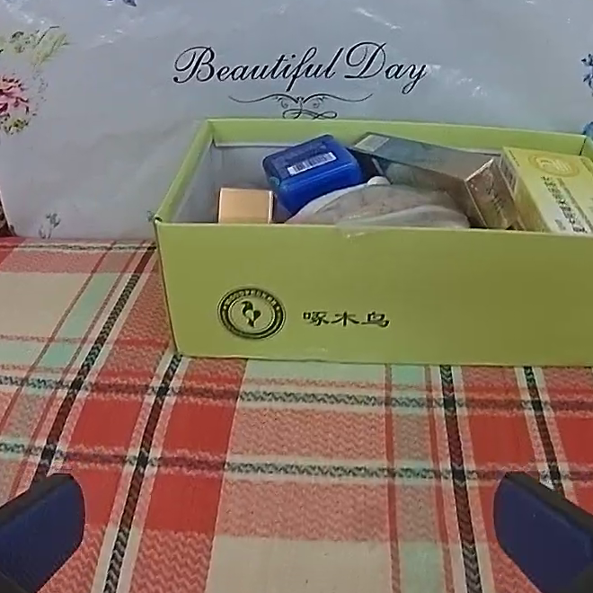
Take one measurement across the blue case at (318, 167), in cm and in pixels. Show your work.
Actual size ≈ 5.7 cm
Edge pixels: (271, 189), (352, 153)
Size in pixels = √((352 - 271)² + (189 - 153)²) = 89 px
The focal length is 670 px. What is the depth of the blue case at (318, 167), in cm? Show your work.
Depth = focal length · actual size / size in pixels = 670 · 5.7 / 89 = 42.9 cm
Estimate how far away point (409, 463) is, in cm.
31.3
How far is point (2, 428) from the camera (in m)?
0.331
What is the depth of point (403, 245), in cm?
32.3
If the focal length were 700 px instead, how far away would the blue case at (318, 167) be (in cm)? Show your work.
Depth = focal length · actual size / size in pixels = 700 · 5.7 / 89 = 44.8 cm
